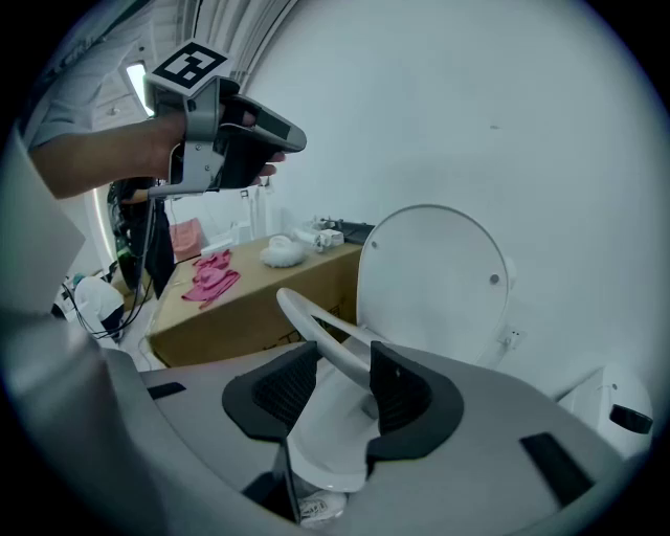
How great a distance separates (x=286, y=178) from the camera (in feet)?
3.534

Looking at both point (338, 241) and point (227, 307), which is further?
point (338, 241)

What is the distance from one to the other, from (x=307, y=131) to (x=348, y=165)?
0.416 meters

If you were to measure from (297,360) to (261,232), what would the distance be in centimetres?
130.1

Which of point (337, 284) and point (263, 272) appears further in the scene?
point (337, 284)

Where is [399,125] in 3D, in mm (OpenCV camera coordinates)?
(198, -475, 405)

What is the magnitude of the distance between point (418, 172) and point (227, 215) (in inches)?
125.04

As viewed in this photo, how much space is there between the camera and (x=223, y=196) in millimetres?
2360

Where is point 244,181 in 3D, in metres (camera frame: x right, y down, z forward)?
(-0.123, -0.110, 0.171)

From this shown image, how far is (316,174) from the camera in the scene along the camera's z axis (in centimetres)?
80.6

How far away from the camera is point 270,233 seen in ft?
5.591

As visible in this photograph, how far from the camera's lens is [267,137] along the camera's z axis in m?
0.133

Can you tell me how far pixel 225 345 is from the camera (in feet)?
1.081

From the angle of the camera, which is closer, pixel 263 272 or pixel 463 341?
pixel 463 341

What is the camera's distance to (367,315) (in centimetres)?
47.7

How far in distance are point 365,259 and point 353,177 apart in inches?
16.74

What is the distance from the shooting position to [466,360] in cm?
26.6
